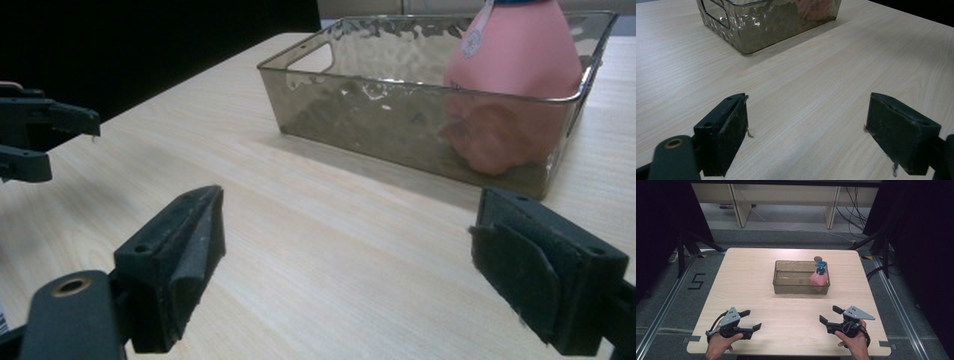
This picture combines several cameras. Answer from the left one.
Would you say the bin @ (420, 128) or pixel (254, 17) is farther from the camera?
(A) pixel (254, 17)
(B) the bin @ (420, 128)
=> A
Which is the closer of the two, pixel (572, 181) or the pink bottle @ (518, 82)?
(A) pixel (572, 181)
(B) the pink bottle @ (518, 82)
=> B
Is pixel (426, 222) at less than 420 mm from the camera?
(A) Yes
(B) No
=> A
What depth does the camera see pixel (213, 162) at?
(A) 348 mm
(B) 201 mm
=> A
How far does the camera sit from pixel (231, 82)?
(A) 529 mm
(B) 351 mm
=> A
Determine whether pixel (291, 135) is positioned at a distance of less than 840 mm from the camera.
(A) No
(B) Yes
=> B
